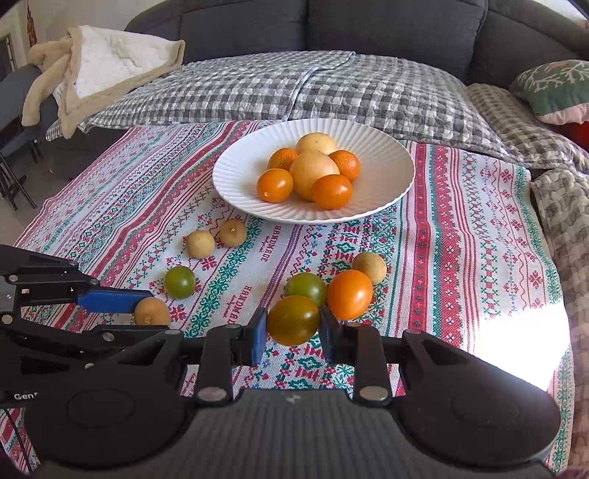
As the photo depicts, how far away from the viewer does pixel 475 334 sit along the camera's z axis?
164 mm

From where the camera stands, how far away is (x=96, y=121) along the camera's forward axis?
2.072 ft

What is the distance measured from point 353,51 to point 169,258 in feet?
2.639

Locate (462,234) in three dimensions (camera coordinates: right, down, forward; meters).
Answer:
(0.160, -0.014, 0.222)

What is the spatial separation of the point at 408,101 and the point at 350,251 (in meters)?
0.296

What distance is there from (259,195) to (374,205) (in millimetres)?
105

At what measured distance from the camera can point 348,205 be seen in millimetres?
242

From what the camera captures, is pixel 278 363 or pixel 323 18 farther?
pixel 323 18

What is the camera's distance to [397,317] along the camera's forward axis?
0.186 meters

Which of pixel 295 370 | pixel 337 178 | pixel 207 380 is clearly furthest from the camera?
pixel 337 178

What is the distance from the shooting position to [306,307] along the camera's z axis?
0.452 ft

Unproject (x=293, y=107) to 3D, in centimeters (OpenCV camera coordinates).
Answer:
(0.3, -24.0, 41.7)

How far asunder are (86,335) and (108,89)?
1.087 m

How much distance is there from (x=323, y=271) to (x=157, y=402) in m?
0.187

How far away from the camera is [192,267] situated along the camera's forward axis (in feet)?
0.794

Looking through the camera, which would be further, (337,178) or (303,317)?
(337,178)

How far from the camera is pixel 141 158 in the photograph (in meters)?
0.408

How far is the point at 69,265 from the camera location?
0.477ft

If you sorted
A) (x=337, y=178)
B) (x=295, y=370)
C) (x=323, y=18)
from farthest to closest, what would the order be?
(x=323, y=18) > (x=337, y=178) > (x=295, y=370)

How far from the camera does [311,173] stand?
9.74 inches

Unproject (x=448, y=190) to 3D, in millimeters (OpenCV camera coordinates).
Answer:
(180, -69, 275)

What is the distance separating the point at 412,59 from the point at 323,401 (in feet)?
2.952

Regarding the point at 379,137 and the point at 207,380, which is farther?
the point at 379,137
